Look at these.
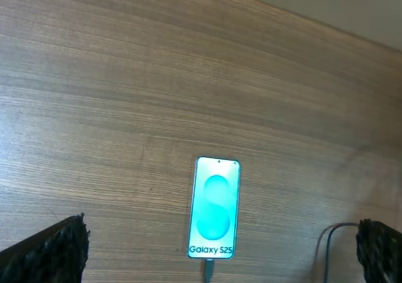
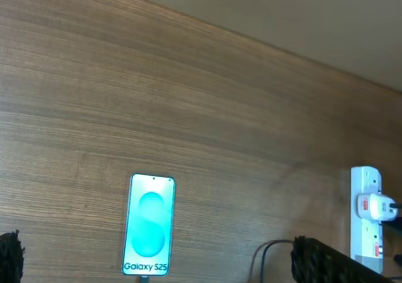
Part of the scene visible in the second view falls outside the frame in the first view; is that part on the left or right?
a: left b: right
b
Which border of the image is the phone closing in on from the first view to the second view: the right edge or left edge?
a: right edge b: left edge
b
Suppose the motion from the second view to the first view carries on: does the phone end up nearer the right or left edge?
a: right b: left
a
